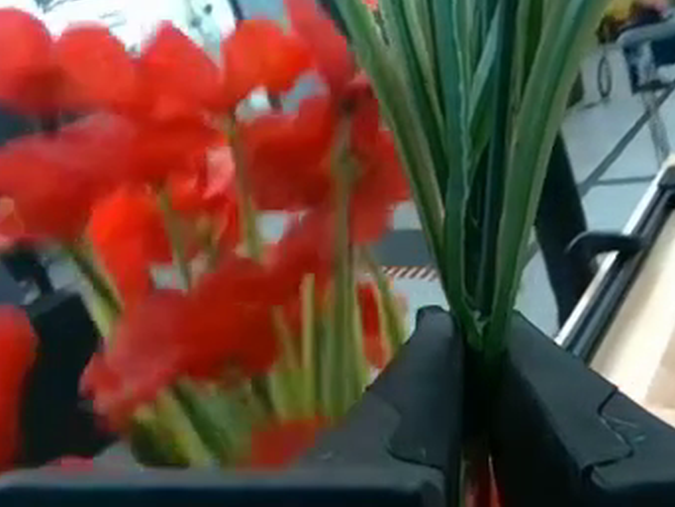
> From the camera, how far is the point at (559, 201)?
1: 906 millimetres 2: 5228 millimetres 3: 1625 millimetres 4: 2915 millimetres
3
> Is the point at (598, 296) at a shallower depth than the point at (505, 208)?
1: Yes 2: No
2
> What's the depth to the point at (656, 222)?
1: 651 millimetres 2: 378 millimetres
1
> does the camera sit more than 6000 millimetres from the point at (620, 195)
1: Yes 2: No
2
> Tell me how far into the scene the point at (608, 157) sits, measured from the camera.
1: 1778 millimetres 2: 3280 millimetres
2
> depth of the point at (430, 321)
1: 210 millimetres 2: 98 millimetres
2
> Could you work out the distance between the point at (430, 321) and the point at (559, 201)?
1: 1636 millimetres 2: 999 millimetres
1
